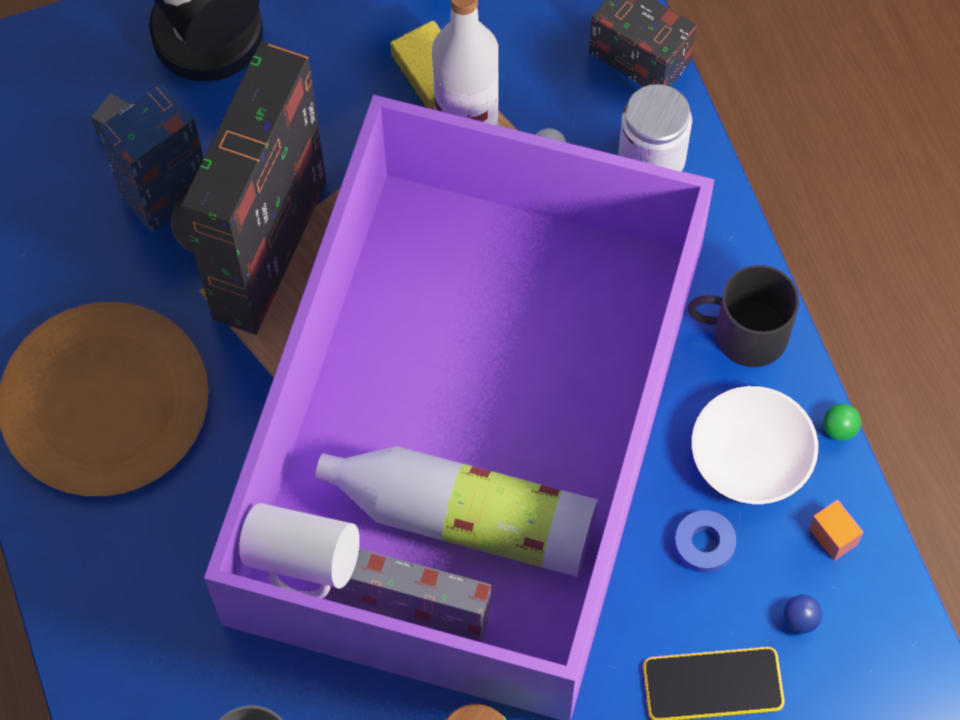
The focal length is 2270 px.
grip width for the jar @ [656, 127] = 0.08 metres
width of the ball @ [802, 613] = 0.04 metres
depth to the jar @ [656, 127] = 2.64 metres
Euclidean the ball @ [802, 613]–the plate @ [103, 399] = 0.83 metres
